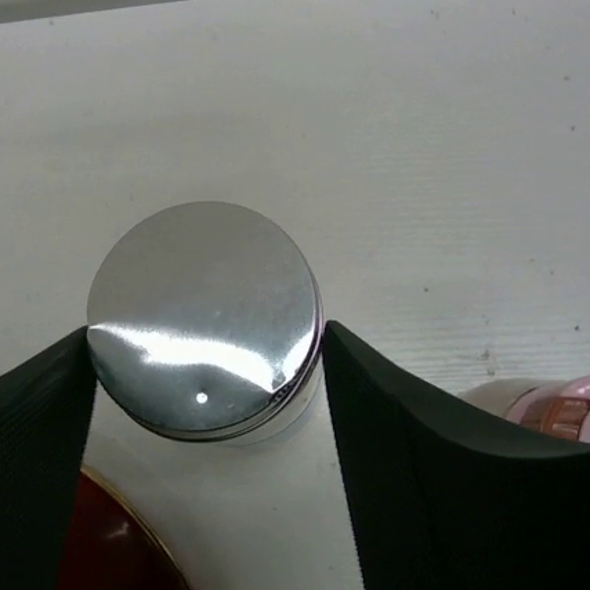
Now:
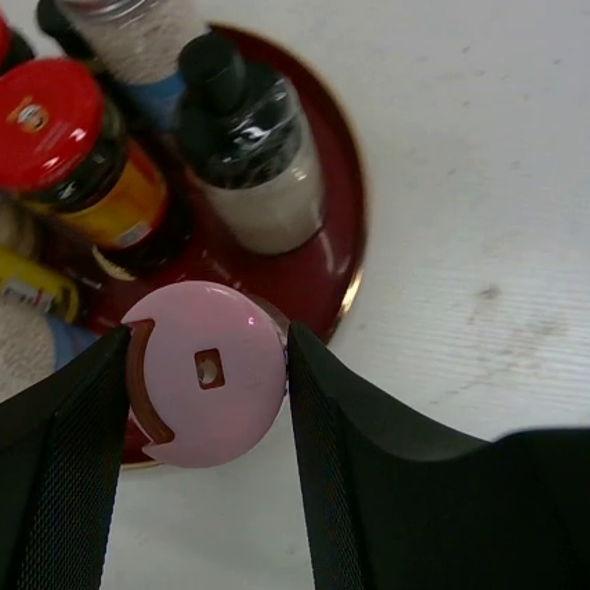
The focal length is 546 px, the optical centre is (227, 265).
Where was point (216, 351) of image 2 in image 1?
moved
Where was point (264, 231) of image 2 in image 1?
out of view
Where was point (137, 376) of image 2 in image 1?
moved
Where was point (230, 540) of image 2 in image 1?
out of view
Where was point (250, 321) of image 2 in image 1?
moved
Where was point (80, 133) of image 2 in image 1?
out of view
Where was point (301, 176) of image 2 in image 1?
out of view
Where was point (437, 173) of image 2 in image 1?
out of view
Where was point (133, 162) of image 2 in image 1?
out of view
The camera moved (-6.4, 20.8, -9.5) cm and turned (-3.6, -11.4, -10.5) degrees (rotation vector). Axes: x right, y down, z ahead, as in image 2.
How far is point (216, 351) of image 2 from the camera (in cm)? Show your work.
In image 1: it moved, so can't triangulate
Estimated depth ≈ 13.7 cm
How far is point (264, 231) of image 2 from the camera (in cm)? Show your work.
In image 1: out of view, so can't triangulate
Estimated depth ≈ 29.6 cm
